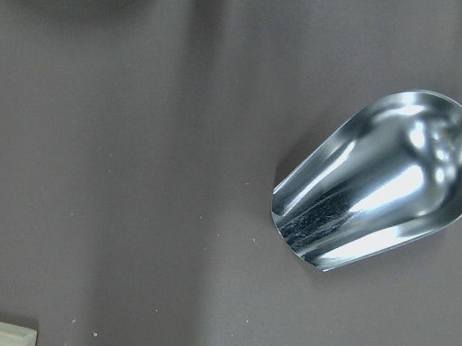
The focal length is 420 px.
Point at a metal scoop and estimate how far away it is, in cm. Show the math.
Pixel: (401, 172)
Edges: (393, 95), (440, 229)
Apparent size = sqrt((440 - 393)**2 + (229 - 95)**2) = 142 px
True size ~ 9.6 cm
Distance = focal length * true size / apparent size = 420 * 9.6 / 142 = 28.4 cm
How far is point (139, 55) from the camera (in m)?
0.315
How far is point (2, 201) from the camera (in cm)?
32.3
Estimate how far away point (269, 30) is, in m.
0.312
